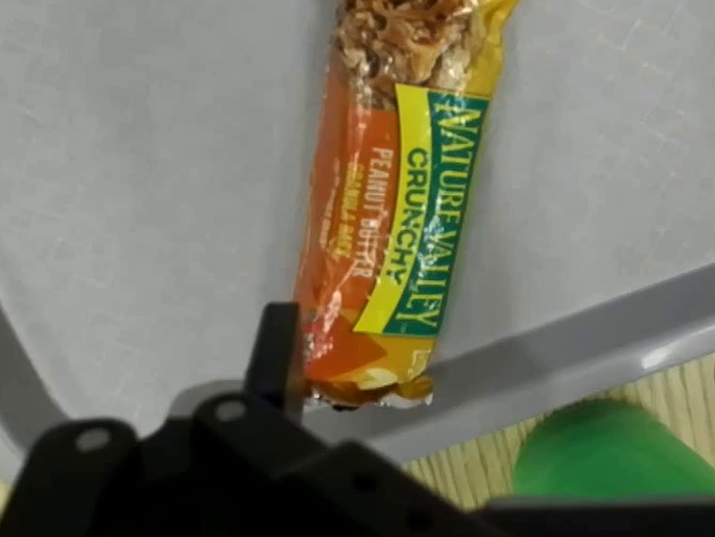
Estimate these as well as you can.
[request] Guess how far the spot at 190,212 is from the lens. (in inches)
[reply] 8.8 in
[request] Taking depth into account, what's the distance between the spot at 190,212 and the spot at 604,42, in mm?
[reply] 127 mm
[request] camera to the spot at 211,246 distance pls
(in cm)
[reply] 22.7 cm
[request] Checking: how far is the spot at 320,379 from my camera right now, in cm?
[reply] 21.5 cm
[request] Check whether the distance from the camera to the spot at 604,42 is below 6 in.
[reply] no
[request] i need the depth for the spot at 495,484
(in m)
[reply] 0.265 m
